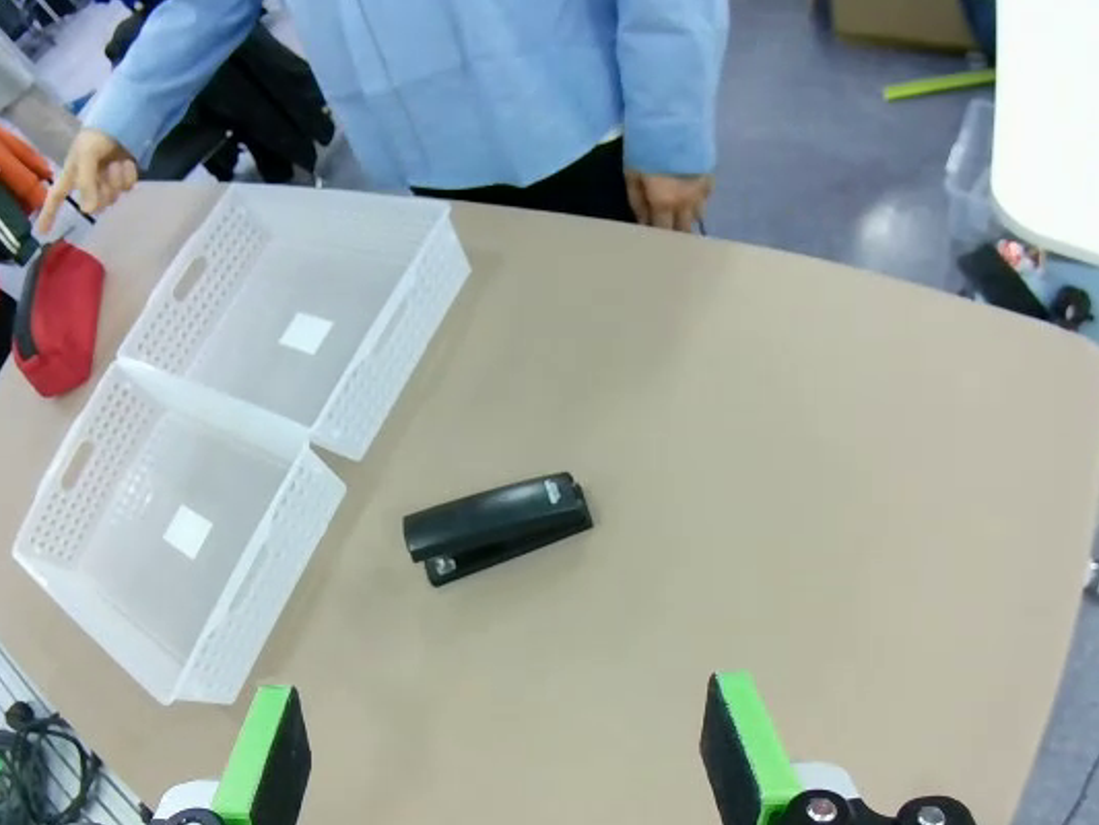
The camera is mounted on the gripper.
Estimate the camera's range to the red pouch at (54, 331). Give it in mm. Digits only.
745
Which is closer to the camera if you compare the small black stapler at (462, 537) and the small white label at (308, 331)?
small black stapler
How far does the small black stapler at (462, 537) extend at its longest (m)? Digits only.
0.115
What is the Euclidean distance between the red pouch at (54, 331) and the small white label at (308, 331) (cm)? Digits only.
34.7
